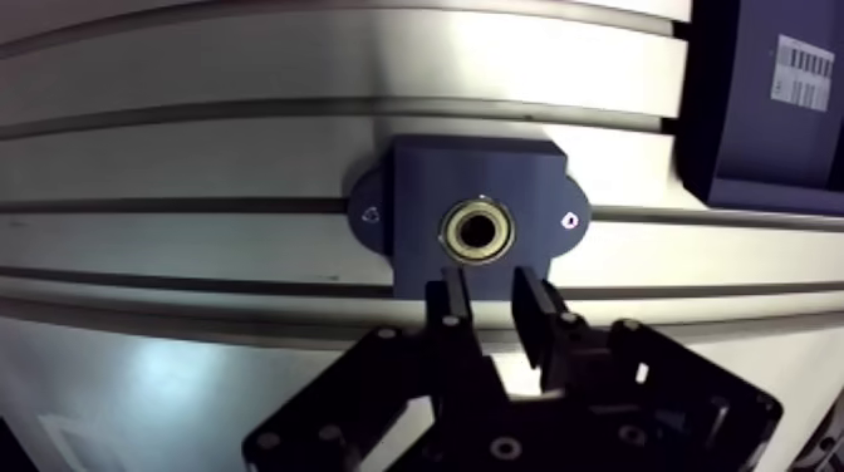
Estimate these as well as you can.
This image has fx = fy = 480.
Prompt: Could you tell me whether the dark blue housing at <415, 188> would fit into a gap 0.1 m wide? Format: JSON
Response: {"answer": true}

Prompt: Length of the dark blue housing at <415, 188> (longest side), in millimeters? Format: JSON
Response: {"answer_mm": 119}

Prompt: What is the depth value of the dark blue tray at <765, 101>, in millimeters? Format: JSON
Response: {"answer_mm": 195}

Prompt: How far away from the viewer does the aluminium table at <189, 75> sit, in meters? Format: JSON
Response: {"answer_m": 0.204}

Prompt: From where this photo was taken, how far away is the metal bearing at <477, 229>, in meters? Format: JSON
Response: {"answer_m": 0.214}

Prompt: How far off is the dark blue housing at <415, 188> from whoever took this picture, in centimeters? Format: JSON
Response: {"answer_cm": 20.4}

